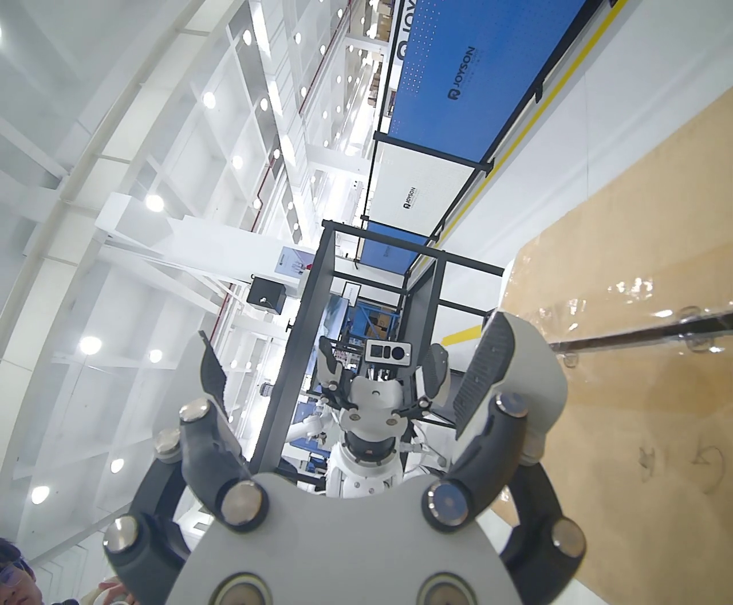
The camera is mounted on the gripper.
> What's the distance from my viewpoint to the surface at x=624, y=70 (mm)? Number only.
1166
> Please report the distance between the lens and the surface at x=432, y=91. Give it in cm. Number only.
198.0
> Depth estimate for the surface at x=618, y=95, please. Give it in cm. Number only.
118.7
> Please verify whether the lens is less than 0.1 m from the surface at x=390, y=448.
no
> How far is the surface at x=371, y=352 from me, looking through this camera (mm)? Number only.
378
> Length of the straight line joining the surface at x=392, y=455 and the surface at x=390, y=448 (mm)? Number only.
14
